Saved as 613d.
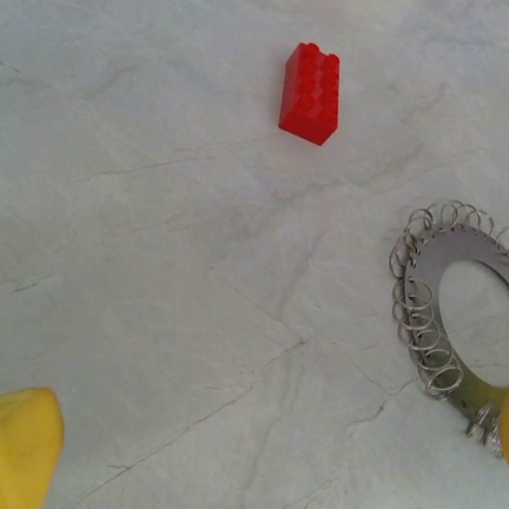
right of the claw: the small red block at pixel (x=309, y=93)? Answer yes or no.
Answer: yes
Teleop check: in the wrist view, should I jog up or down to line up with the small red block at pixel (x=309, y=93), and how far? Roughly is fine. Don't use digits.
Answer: up by three centimetres
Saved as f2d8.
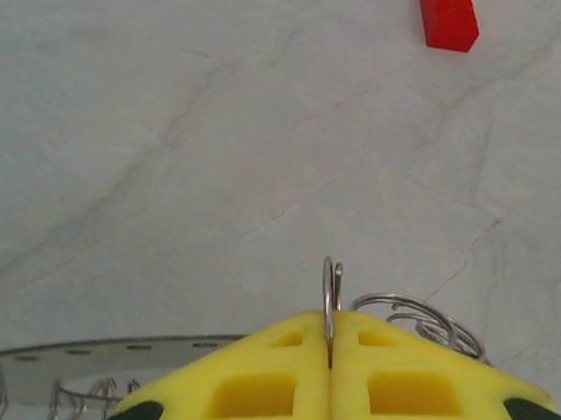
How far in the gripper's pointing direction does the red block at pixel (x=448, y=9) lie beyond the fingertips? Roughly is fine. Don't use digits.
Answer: thirty-one centimetres
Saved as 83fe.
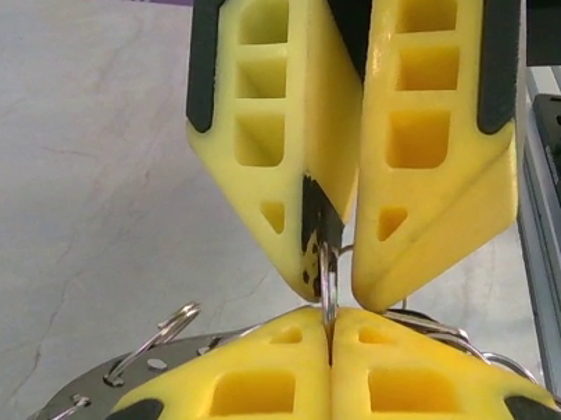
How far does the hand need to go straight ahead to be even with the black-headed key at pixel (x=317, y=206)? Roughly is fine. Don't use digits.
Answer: two centimetres
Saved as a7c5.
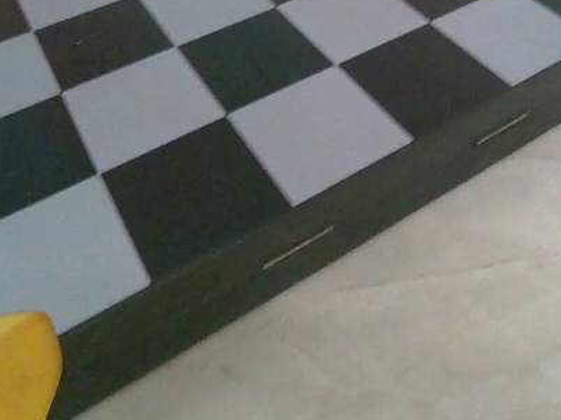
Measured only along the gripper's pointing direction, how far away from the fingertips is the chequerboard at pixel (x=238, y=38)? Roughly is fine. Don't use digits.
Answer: twelve centimetres
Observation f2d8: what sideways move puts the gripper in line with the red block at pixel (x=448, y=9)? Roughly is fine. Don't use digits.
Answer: right by eight centimetres
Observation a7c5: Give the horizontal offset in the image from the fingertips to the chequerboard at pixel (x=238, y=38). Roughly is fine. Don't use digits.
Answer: left by three centimetres
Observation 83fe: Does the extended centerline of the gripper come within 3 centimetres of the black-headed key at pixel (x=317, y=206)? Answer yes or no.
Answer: yes
